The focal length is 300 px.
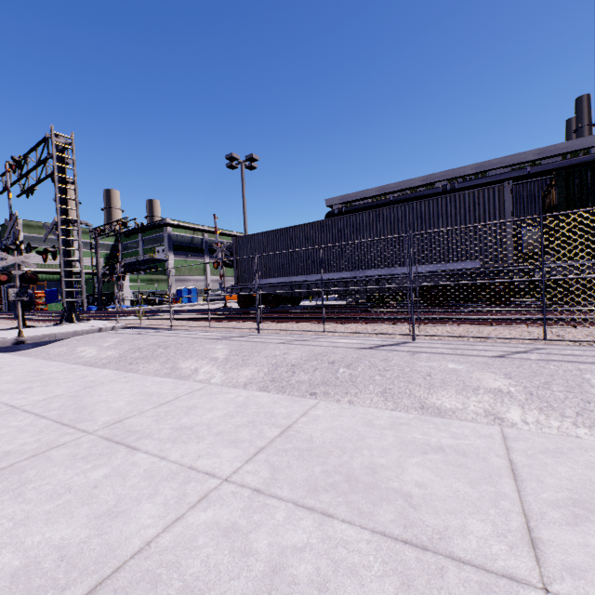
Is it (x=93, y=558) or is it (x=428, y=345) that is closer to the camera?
(x=93, y=558)

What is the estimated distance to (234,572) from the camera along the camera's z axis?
42.3 inches

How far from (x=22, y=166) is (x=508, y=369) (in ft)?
72.9

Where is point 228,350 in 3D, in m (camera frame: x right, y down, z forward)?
(-1.45, 1.10, 6.23)

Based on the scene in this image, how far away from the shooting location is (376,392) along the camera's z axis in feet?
12.5

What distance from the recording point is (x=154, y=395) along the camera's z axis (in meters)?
3.08

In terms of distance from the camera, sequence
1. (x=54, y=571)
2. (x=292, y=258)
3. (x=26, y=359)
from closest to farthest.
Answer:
(x=54, y=571) → (x=26, y=359) → (x=292, y=258)

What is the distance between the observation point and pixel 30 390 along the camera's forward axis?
3479mm

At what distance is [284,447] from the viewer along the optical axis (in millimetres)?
1917

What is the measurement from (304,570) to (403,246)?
1142 centimetres

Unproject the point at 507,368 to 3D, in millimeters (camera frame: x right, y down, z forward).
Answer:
(2783, 944, 3949)

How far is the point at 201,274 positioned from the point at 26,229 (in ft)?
91.9

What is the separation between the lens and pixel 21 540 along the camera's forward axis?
50.0 inches

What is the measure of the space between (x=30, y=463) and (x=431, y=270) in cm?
1109

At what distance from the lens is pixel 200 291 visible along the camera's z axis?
190ft

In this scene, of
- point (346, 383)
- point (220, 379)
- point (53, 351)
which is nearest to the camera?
point (346, 383)

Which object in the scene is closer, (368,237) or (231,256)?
(368,237)

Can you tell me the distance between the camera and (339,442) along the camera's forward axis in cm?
194

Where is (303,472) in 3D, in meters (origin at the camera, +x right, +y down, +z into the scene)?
(0.03, 0.97, 1.64)

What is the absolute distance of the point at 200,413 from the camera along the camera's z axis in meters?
2.55

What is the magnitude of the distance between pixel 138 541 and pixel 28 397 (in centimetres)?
303

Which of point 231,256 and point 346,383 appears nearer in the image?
point 346,383

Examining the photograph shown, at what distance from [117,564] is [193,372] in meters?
4.59
